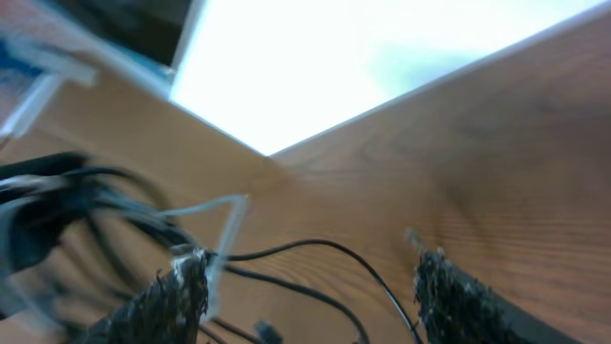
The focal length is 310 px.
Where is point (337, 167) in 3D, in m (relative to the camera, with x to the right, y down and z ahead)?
(0.068, -0.006, 0.609)

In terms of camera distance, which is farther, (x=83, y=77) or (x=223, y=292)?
(x=83, y=77)

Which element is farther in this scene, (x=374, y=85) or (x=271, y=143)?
(x=271, y=143)

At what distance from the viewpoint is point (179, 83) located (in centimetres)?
83.8

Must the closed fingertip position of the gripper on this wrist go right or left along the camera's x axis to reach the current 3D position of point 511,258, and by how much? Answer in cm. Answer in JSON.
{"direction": "right", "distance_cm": 18.5}

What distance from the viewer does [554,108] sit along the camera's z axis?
0.999ft

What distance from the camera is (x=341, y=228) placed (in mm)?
502

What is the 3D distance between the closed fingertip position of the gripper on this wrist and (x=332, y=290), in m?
0.378

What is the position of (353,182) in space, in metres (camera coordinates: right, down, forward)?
(0.089, 0.020, 0.539)

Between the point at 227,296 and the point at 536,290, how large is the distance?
649 mm

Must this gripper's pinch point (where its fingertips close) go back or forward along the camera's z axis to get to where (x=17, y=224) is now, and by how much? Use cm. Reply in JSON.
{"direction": "forward", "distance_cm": 4.9}

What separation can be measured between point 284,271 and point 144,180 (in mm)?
522

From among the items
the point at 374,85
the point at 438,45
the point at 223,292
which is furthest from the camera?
the point at 223,292

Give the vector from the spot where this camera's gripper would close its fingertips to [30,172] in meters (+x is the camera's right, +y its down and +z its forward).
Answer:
(-0.127, -0.034, 0.048)

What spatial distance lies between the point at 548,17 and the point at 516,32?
0.105ft

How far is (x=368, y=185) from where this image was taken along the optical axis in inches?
19.67

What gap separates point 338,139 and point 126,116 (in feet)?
2.021

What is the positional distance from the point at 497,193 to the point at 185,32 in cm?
66.2

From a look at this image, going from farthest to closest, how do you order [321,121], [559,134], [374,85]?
1. [321,121]
2. [374,85]
3. [559,134]

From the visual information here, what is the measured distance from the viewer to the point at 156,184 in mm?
878

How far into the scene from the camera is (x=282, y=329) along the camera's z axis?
1.638ft

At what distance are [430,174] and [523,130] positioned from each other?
0.113m

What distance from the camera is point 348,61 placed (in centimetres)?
51.9

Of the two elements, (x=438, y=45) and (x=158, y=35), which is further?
(x=158, y=35)

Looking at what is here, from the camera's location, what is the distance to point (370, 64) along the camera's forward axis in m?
0.507

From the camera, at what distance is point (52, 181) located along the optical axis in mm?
147

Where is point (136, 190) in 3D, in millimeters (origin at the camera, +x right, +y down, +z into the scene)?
(-457, 55, 850)
